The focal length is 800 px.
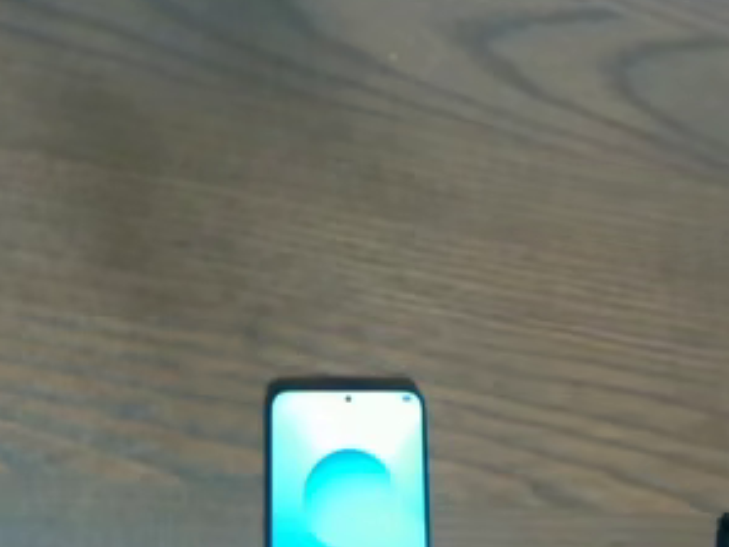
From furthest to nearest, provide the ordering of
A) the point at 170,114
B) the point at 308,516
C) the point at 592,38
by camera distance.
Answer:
the point at 592,38
the point at 170,114
the point at 308,516

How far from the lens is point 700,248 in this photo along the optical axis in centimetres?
45.8

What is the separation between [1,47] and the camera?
14.35 inches

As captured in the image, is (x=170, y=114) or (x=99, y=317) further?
(x=170, y=114)

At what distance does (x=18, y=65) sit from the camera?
365 mm

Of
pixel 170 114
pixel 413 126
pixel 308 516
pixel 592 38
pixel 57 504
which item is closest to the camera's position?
pixel 57 504

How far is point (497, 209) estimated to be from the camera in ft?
1.389

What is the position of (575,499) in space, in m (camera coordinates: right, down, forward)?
(0.105, 0.113, 0.399)

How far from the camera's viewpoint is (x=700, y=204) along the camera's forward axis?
465mm

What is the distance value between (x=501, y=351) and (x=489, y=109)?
13.3cm

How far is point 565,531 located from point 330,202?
20.0cm

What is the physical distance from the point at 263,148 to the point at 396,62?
90mm

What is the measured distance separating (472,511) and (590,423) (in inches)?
3.14

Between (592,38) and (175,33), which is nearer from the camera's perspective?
(175,33)

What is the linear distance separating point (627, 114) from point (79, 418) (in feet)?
1.109

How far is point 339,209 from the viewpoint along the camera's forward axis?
0.397m

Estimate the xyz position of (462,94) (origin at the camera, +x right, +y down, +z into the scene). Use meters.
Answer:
(0.052, -0.096, 0.433)

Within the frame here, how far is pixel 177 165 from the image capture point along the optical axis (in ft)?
1.237

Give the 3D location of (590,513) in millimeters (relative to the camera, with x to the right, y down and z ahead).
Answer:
(112, 121, 399)

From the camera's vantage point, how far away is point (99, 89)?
0.374 meters

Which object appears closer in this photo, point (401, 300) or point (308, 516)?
point (308, 516)

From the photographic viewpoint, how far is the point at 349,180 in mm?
402

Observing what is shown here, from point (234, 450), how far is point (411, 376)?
0.092 m
